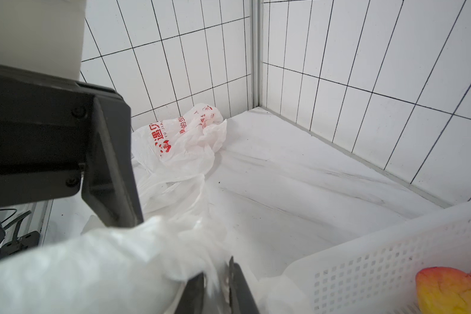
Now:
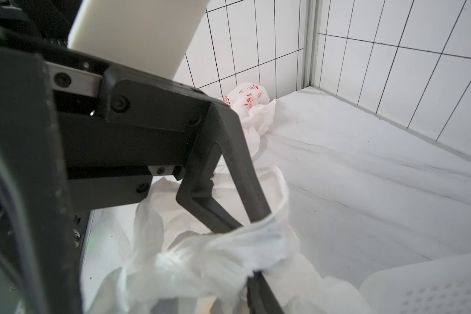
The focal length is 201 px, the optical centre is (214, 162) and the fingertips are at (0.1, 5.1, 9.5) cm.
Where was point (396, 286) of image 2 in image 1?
[308, 271]
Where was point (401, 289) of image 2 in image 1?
[312, 273]
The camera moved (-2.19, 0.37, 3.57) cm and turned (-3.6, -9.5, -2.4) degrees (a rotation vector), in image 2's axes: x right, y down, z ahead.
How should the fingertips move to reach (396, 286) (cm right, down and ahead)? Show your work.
Same point in image 1: (308, 271)
Lens distortion: small
Corrected for the turn = (308, 271) rotated by (3.6, 9.5, 2.4) degrees = (343, 269)
Shift in x = 343 - 396 = -53 px
Pixels from centre = 343 - 214 = 129 px
Depth = (focal length · move right - pixels from centre · move ahead) / shift = (201 · (-2.19) - 129 · 3.57) / (-53) = (-440.19 - 460.53) / (-53) = -900.72 / (-53) = 17.0 cm
Right of the camera ≈ 15.5 cm
Down from the camera ≈ 9.9 cm
Offset = (right, down, depth) - fingertips = (15.5, 9.9, 17.0) - (0.1, 5.1, 9.5) = (15.4, 4.8, 7.5) cm
Between the fingers? no
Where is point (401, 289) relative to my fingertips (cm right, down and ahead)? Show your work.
Same point in image 1: (312, 273)
Lens distortion: small
Corrected for the turn = (312, 273) rotated by (3.6, 9.5, 2.4) degrees = (348, 272)
Shift in x = 348 - 401 = -53 px
Pixels from centre = 348 - 214 = 134 px
Depth = (focal length · move right - pixels from centre · move ahead) / shift = (201 · (-2.19) - 134 · 3.57) / (-53) = (-440.19 - 478.38) / (-53) = -918.57 / (-53) = 17.3 cm
Right of the camera ≈ 16.2 cm
Down from the camera ≈ 10.3 cm
Offset = (right, down, depth) - fingertips = (16.2, 10.3, 17.3) - (0.1, 5.1, 9.5) = (16.1, 5.2, 7.8) cm
Between the fingers? no
